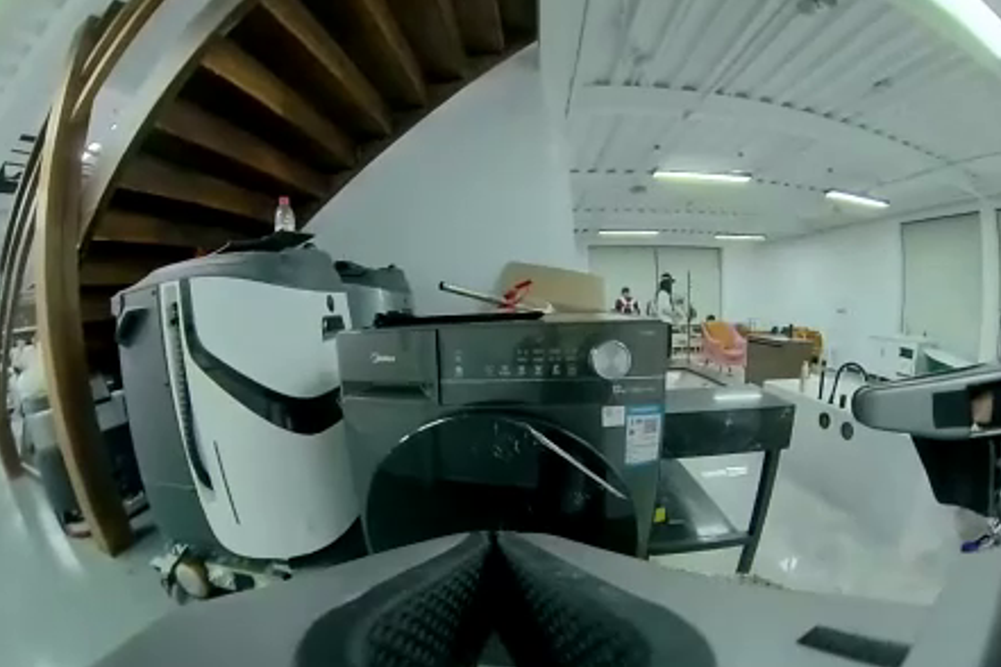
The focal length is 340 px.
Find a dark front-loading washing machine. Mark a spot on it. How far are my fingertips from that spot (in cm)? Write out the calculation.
Where the fingertips would meet: pixel (515, 524), depth ≈ 11.0 cm
Dark front-loading washing machine: pixel (525, 423), depth ≈ 57.5 cm
Ahead = object depth - fingertip depth = 57.5 - 11.0 = 46.5 cm
Right of the fingertips ≈ 4.8 cm
Down from the fingertips ≈ 4.3 cm
Distance = √(ahead² + right² + down²) = √(46.5² + 4.8² + 4.3²) = 46.9 cm
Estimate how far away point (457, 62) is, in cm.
164.2
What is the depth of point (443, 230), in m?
2.005
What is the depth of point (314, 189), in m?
1.840
